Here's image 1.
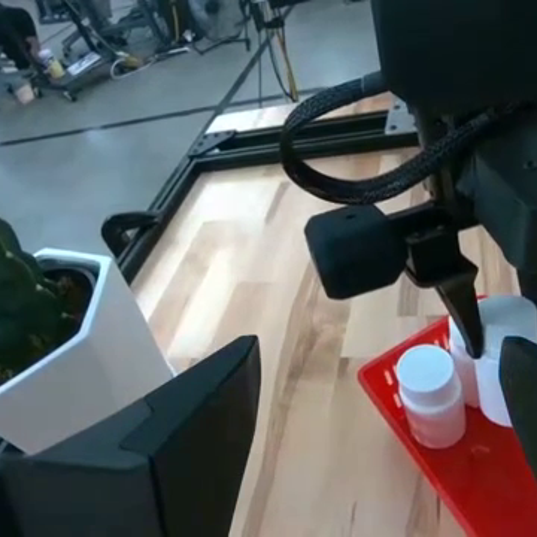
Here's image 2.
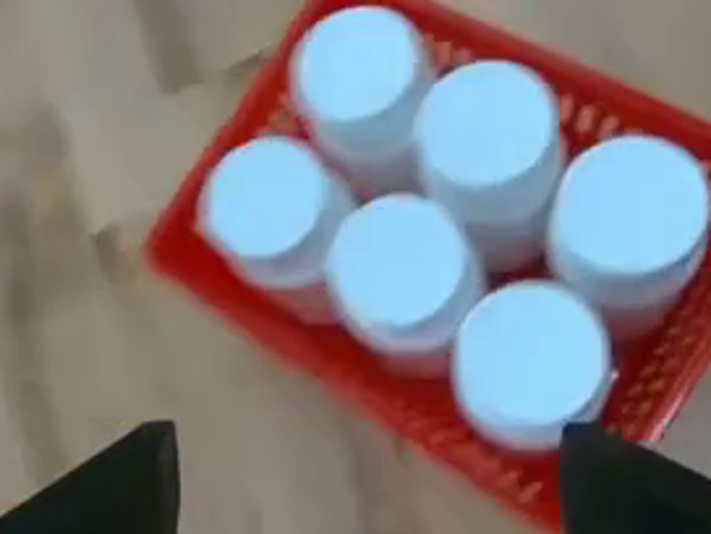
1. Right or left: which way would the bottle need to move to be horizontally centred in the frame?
left
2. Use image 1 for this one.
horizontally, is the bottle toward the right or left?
right
